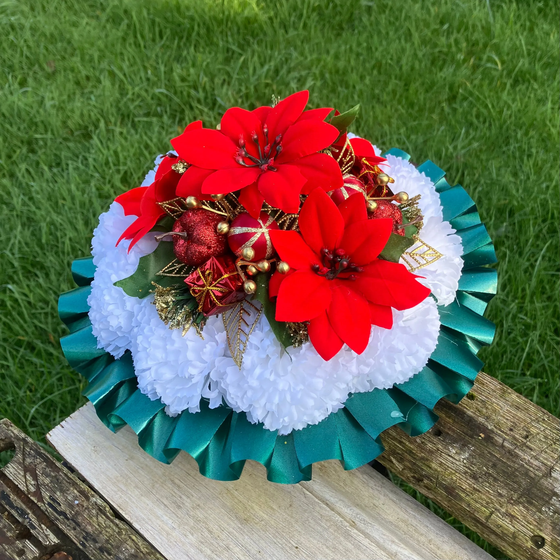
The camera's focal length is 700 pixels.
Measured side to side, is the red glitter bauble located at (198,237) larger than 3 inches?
no
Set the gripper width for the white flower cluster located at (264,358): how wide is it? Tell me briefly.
About 8.9 inches.
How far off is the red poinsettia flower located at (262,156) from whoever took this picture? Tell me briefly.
18.2 inches.
